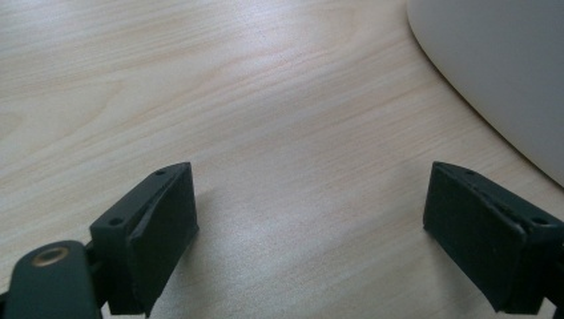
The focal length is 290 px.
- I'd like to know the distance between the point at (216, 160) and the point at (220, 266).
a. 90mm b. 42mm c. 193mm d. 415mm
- b
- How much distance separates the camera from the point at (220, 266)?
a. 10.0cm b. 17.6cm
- a
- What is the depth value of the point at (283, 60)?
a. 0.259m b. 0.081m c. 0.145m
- c
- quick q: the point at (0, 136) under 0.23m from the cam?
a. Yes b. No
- a
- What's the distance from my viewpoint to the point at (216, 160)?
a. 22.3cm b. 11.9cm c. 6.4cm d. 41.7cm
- b
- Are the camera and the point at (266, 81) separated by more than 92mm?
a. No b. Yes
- b
